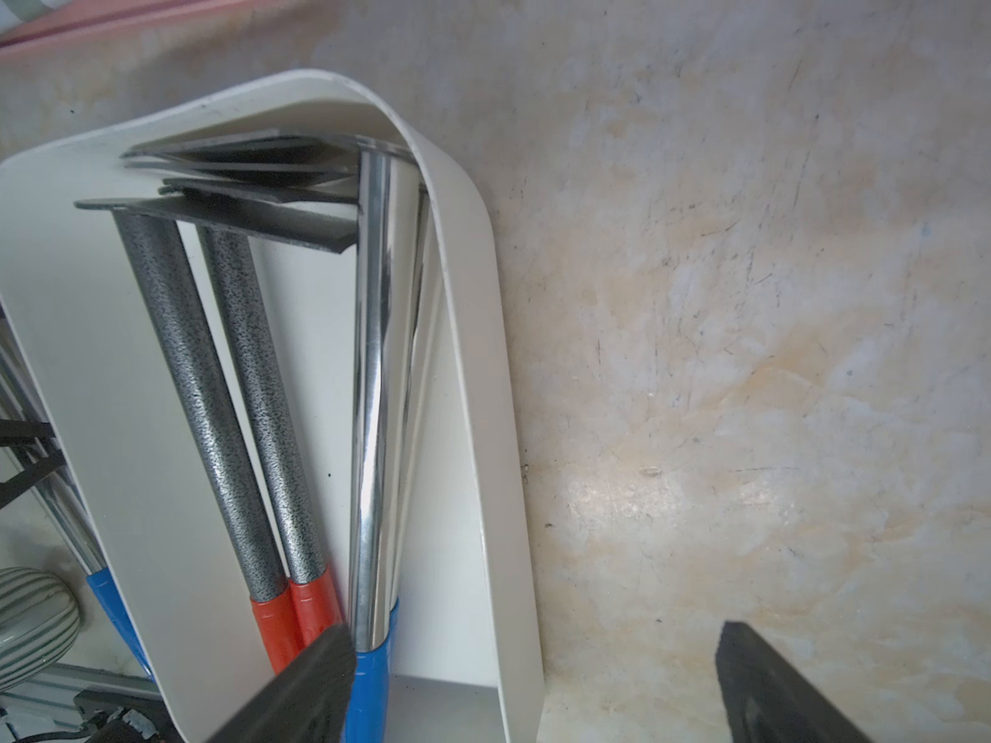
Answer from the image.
1. Estimate the sideways and vertical offset of the pink tray seen at [57, 24] from the gripper's line of sight.
294 mm left, 161 mm up
